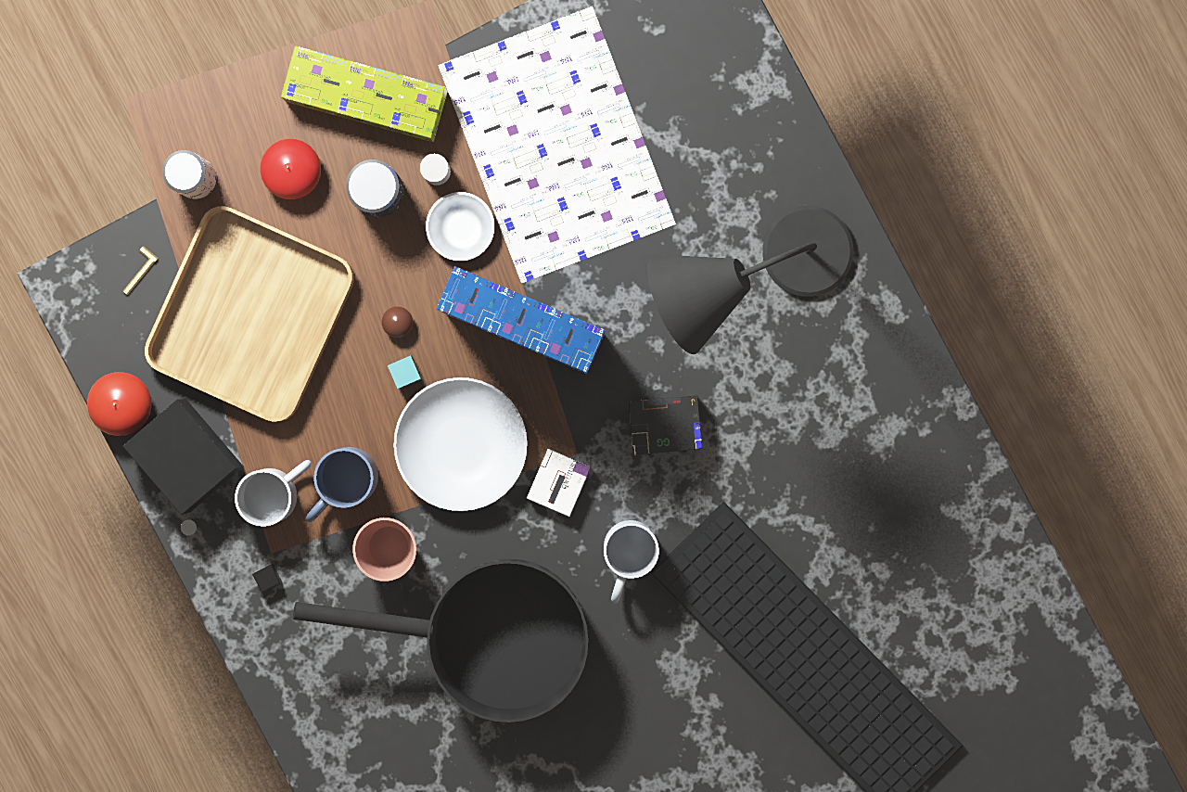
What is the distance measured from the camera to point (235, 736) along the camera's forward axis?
4996mm

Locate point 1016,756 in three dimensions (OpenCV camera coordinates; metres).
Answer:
(0.538, 0.458, 4.356)

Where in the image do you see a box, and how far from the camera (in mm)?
(520, 320), 4086 mm

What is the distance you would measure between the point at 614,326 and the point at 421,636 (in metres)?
0.467

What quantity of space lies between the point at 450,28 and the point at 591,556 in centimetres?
100.0

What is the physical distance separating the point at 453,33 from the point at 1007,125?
2.690 feet

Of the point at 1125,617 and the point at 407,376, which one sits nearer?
the point at 407,376

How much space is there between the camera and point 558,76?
14.287 ft

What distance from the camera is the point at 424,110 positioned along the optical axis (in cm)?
428.5

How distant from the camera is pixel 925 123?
499.5cm

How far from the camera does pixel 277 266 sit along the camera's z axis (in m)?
4.352

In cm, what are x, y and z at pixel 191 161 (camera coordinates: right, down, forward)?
(-49.5, -28.9, 422.1)

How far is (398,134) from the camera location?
435.5cm

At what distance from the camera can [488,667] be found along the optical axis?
435.2cm

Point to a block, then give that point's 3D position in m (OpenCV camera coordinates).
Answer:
(404,372), at (-0.238, -0.030, 4.323)

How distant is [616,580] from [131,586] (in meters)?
0.952

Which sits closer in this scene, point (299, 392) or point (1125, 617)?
point (299, 392)

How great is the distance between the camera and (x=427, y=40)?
435.5 cm

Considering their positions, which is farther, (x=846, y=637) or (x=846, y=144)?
(x=846, y=144)
